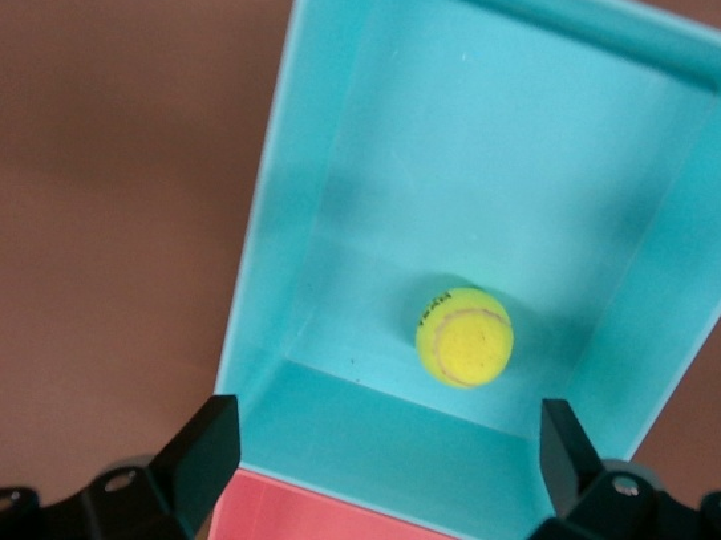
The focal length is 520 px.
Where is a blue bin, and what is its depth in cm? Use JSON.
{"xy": [286, 169], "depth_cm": 28.0}
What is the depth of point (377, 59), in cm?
31.4
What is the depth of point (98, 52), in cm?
32.5
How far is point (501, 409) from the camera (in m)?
0.396
